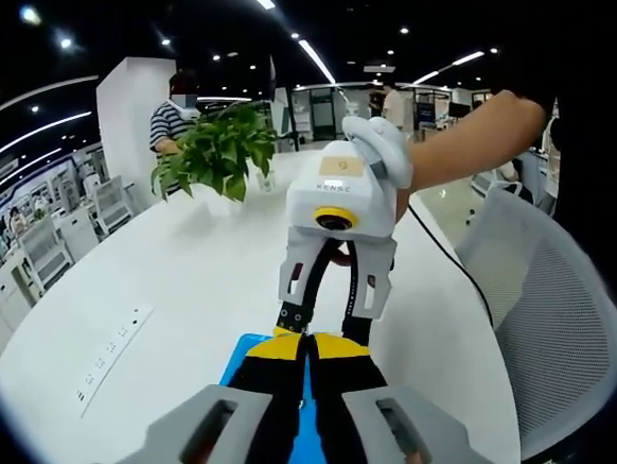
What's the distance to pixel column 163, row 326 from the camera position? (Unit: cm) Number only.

29.6

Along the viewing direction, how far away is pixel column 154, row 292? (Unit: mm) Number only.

373

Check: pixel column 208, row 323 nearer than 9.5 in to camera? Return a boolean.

False

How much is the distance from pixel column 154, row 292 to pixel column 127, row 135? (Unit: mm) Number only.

2990

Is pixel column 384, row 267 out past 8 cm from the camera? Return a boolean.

True

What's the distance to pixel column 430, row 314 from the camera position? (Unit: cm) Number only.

27.9

